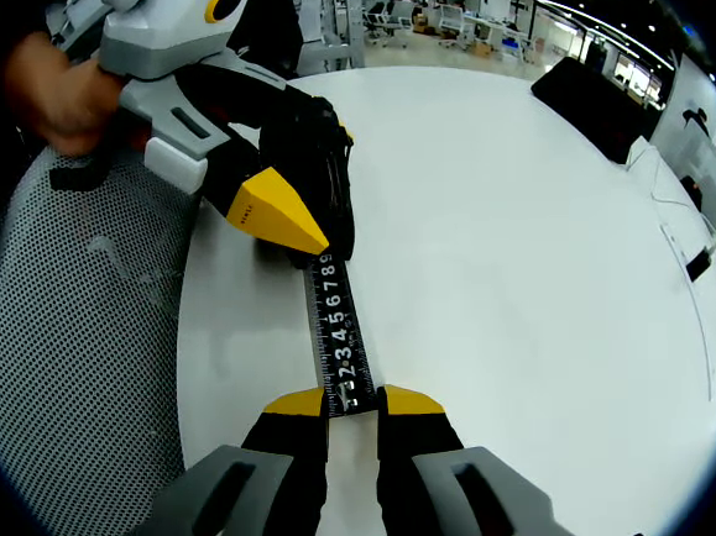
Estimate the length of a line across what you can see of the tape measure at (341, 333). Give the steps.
Real size ~ 2.2 cm
Edge pixels: (314, 339), (359, 330)
Size in pixels = sqrt((359 - 314)**2 + (339 - 330)**2) = 46 px
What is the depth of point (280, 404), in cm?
8.2
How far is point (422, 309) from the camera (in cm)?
14.7
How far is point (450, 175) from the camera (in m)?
0.202
